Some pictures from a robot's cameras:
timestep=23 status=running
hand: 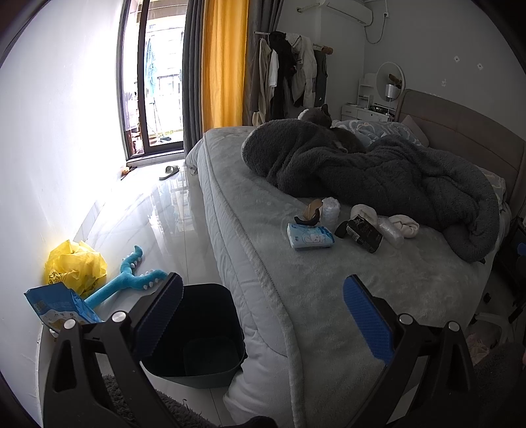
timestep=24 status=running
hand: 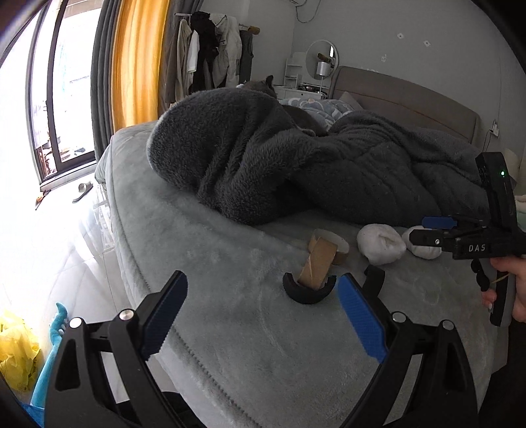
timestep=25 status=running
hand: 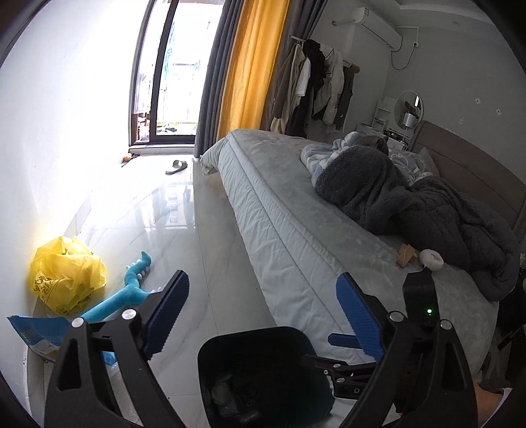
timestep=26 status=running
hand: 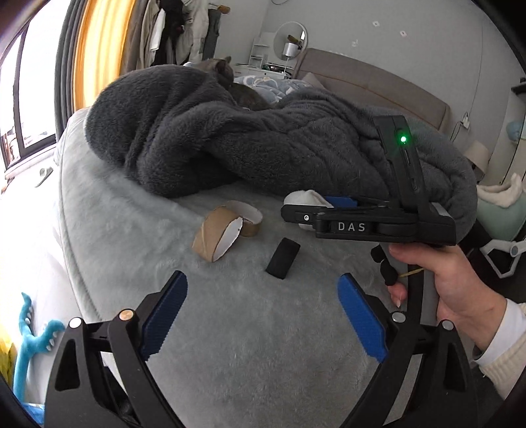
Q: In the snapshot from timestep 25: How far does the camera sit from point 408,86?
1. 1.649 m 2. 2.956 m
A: 1. 1.649 m
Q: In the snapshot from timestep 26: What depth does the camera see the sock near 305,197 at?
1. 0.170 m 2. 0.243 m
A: 2. 0.243 m
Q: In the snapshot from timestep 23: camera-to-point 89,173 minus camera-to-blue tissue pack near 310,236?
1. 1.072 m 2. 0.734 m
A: 2. 0.734 m
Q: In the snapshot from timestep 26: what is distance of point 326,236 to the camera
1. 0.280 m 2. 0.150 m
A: 2. 0.150 m
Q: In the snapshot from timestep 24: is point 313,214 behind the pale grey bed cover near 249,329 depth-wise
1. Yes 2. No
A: 1. Yes
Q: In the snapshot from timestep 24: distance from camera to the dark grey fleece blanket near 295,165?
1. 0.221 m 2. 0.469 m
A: 1. 0.221 m
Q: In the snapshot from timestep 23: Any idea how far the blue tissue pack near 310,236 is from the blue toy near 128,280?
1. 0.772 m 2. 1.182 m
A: 1. 0.772 m
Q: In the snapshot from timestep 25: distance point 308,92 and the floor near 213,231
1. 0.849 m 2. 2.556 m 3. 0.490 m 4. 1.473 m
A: 4. 1.473 m
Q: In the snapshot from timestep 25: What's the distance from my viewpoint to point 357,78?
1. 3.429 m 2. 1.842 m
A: 2. 1.842 m
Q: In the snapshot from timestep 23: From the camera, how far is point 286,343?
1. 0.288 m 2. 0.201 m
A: 2. 0.201 m
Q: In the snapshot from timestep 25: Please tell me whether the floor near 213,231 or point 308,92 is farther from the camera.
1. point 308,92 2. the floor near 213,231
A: 1. point 308,92
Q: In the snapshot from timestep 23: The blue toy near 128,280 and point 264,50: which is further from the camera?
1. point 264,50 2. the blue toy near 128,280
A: 1. point 264,50
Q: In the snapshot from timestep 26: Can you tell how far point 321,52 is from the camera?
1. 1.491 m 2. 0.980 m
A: 1. 1.491 m
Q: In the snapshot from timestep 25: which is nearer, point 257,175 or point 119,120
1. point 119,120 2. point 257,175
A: 2. point 257,175
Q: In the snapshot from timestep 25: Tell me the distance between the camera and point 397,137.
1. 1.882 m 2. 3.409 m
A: 1. 1.882 m
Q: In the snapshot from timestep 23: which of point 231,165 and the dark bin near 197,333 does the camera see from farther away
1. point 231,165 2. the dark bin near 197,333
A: 1. point 231,165
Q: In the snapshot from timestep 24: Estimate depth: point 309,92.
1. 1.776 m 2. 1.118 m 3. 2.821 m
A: 1. 1.776 m
